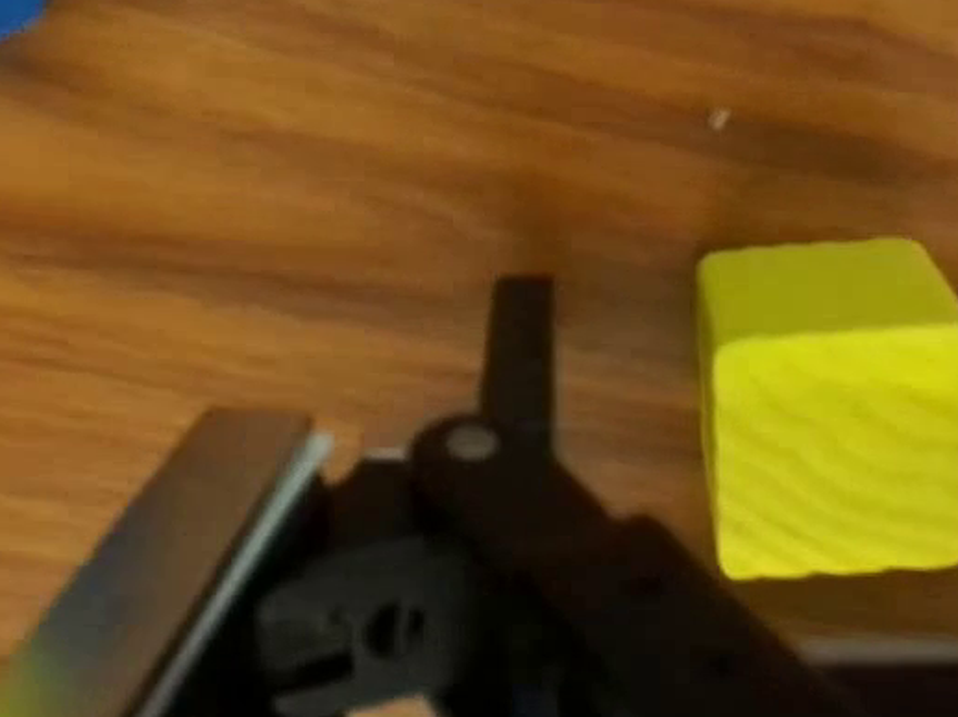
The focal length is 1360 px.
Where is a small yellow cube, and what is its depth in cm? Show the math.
Location: (846, 437)
Edge pixels: (835, 241), (852, 575)
Apparent size = sqrt((852 - 835)^2 + (575 - 241)^2) = 334 px
Actual size ≈ 3.8 cm
Distance = focal length * actual size / apparent size = 1360 * 3.8 / 334 = 15.5 cm
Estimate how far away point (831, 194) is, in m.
0.166
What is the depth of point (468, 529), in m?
0.107
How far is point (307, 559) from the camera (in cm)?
11.2
